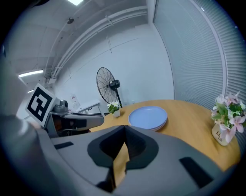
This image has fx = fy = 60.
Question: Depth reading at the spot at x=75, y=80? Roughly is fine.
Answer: 7 feet

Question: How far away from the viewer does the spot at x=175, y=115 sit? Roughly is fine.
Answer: 1 foot

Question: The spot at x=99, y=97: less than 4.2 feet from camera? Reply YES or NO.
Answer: NO

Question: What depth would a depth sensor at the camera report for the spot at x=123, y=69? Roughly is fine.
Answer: 5 feet

